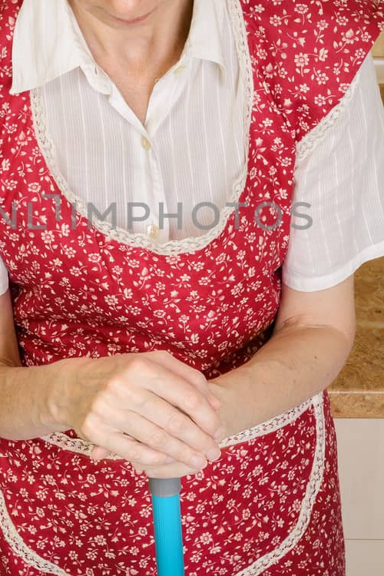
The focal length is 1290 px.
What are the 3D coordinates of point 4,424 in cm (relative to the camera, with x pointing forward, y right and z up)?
(113, -16, -12)

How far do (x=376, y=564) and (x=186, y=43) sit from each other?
744mm

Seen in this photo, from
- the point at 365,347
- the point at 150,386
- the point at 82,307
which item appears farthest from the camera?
the point at 365,347

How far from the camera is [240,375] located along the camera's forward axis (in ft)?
3.62

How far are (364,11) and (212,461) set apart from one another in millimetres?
408

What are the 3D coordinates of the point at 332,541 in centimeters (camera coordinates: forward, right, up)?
(134, 14, -26)

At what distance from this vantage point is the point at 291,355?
1147 mm

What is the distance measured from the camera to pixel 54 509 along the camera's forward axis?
4.10 feet

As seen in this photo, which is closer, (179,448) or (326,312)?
(179,448)

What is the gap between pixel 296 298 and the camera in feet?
3.96

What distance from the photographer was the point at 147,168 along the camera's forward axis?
113cm

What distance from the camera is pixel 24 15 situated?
1.10m

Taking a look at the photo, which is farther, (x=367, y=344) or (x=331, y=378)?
(x=367, y=344)

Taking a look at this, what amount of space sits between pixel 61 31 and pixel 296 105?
21cm

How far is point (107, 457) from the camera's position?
1.06 m

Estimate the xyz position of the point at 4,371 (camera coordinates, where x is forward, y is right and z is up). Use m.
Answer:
(1.14, -0.17, -0.07)

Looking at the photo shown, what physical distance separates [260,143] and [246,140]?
0.04 feet

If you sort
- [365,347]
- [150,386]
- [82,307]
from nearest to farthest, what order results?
[150,386]
[82,307]
[365,347]

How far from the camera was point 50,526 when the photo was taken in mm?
1260

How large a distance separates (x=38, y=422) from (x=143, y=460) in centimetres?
14

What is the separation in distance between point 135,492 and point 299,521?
6.9 inches

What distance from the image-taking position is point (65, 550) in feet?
4.16
